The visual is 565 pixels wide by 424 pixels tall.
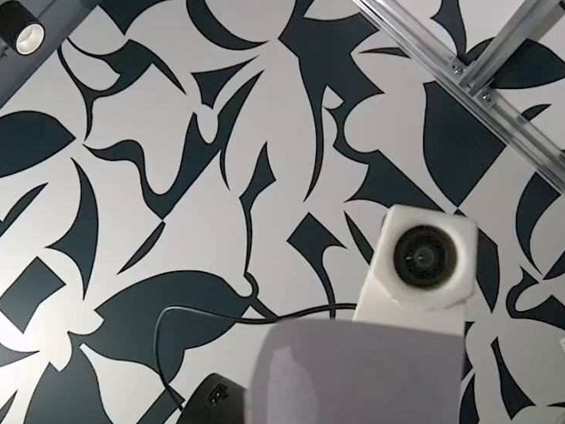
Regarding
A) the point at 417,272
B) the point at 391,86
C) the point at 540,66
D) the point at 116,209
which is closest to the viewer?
the point at 417,272

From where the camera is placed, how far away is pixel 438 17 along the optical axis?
0.786 meters

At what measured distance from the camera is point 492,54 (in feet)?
2.385

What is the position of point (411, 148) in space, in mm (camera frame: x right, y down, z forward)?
(203, -90, 824)

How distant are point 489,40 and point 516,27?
0.263ft

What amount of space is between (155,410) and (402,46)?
655 millimetres

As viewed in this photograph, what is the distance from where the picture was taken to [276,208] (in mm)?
798

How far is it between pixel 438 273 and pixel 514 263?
27.70 inches

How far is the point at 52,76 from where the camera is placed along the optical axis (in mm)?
815

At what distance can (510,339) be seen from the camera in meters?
0.781

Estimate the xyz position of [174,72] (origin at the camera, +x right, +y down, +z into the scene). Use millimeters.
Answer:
(-170, -199, 825)

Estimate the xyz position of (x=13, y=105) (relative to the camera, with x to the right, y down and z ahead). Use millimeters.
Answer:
(-413, -149, 805)

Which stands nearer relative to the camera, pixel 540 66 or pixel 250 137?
pixel 540 66

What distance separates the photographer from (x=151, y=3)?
0.843 metres

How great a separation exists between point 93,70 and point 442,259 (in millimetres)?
767

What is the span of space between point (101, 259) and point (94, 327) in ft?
0.313

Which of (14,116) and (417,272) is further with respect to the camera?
(14,116)

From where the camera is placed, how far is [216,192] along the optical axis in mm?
797

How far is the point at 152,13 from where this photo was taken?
33.09 inches

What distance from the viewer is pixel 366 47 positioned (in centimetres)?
84.8

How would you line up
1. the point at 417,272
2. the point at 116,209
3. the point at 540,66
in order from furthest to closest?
1. the point at 116,209
2. the point at 540,66
3. the point at 417,272

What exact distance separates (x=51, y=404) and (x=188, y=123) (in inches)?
17.36

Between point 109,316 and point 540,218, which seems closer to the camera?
point 109,316
